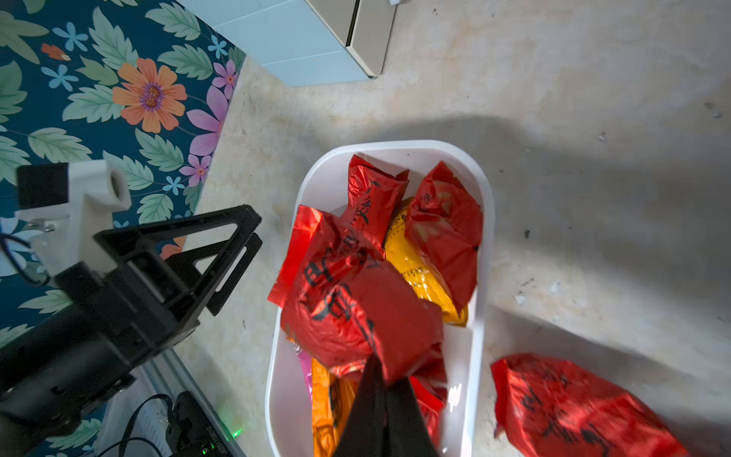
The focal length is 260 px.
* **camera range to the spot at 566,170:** 18.4 cm
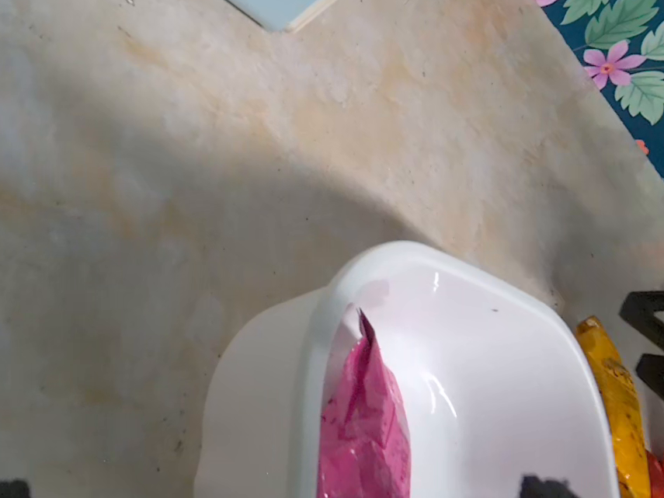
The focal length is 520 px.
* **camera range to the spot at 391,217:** 25.3 cm
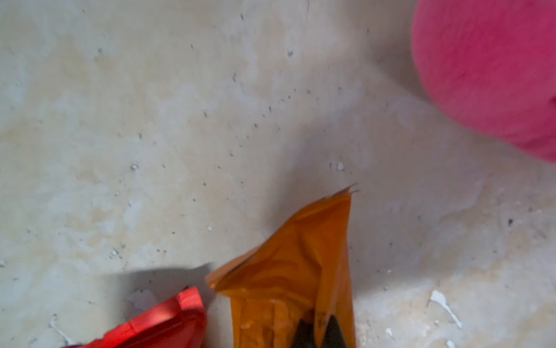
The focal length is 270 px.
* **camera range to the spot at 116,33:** 14.5 cm
